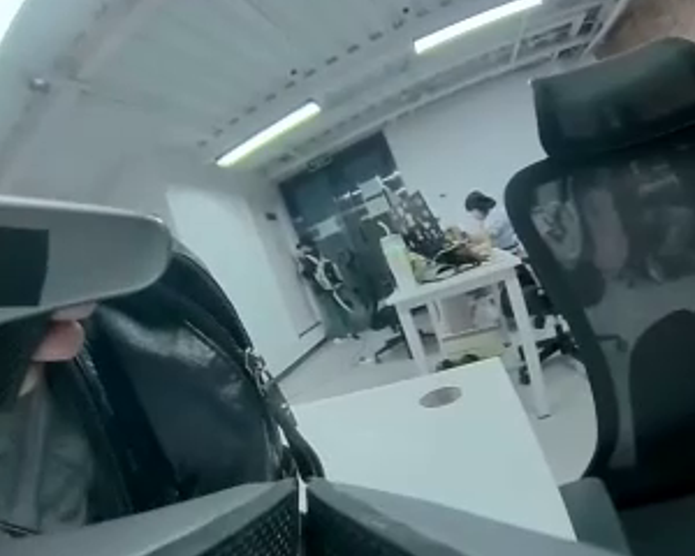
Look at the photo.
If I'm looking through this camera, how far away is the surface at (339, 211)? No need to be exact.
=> 16 feet or so.
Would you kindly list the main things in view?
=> Desks, office chairs, a black bag, ceiling lights, a seated person, a tumbler with a straw
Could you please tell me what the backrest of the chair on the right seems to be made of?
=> Black mesh
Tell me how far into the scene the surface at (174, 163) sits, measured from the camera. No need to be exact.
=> Maybe 11 feet.
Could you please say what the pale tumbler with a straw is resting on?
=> On the white desk in the background
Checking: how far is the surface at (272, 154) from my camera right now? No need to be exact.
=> Estimated at 15 feet.
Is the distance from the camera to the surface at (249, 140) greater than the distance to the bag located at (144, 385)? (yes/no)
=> Yes
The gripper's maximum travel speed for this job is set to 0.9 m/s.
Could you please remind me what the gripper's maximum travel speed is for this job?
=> The gripper's maximum travel speed is 0.9 m/s.
